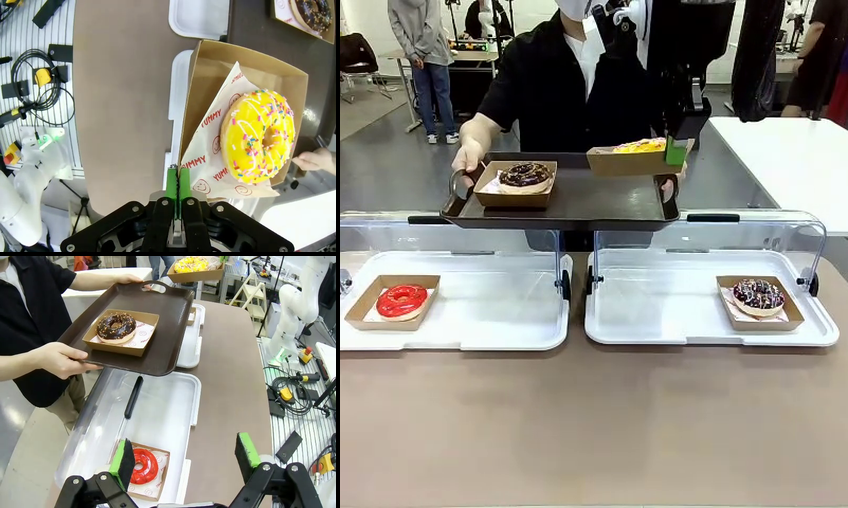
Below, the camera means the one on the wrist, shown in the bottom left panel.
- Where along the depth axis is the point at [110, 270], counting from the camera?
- roughly 135.8 centimetres
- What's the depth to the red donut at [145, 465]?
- roughly 43.0 centimetres
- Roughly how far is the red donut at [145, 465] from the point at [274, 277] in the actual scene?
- roughly 229.7 centimetres
